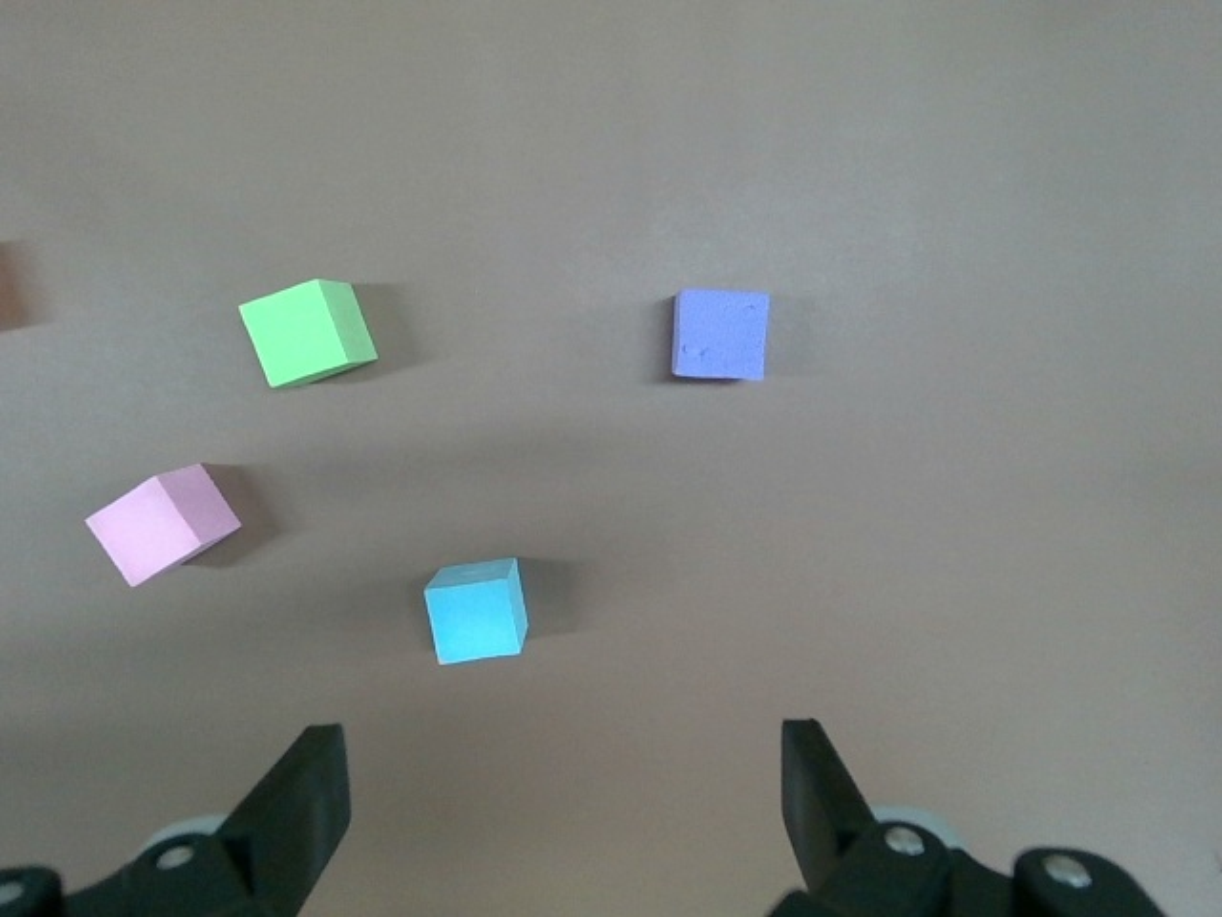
Which side of the purple block at (176, 514) would I tap, left or right as seen in the image, to move it closer to the light blue block at (478, 602)? left
If the purple block at (176, 514) is to end up where the light blue block at (478, 602) is now, must it go right or left in the camera view? right
When handing tools across in bottom-to-top image order, which of the green block at (308, 329) or the light blue block at (478, 602) passes over first? the light blue block
